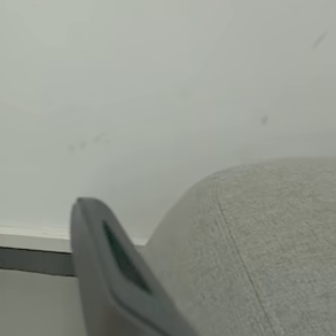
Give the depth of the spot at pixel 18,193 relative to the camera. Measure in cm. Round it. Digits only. 70
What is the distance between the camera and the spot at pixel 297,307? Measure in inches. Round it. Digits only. 13
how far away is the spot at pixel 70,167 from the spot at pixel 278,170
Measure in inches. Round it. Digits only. 12
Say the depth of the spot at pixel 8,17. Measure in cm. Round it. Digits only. 59
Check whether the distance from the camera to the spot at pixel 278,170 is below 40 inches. yes
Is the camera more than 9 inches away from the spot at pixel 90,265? no
